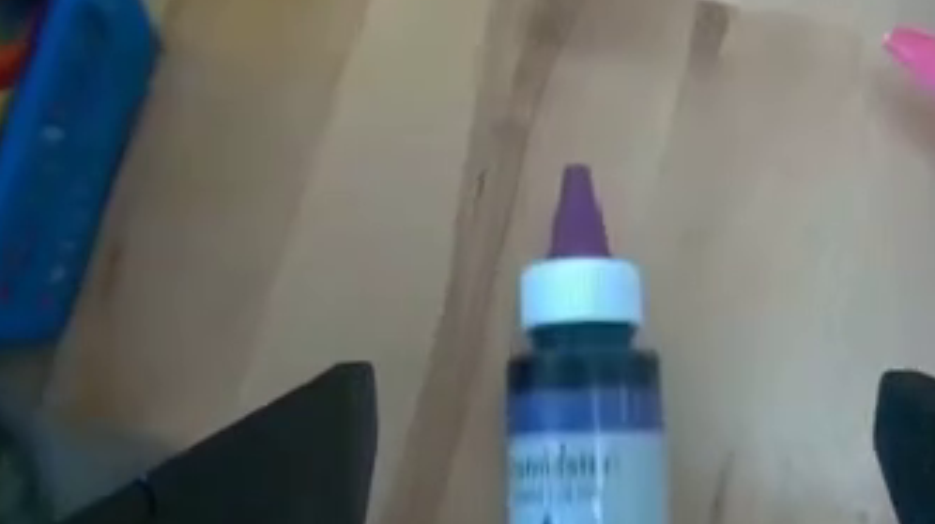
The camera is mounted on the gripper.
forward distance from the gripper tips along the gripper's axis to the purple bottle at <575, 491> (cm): 6
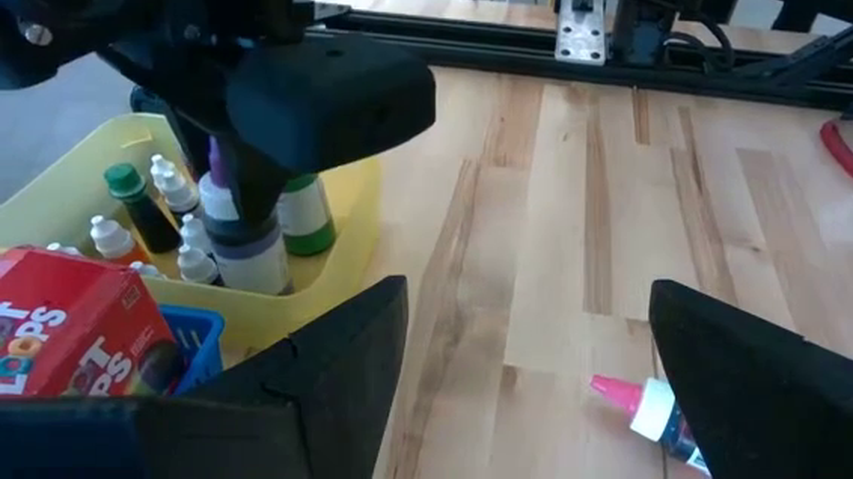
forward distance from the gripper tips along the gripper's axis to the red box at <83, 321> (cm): 3
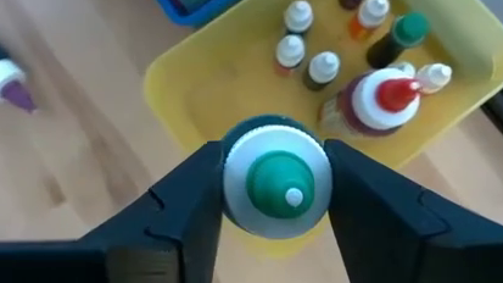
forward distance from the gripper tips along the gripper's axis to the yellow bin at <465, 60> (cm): 15
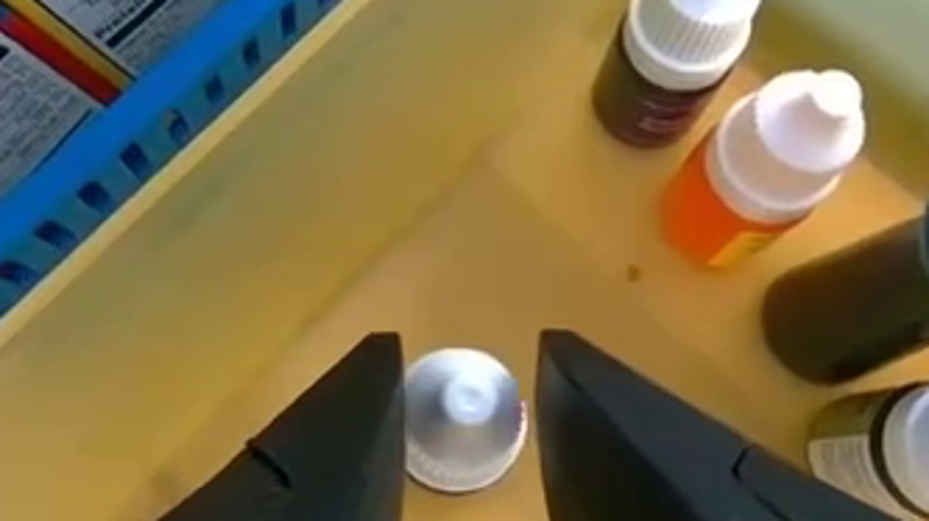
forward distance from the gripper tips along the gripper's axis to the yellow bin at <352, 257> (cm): 4
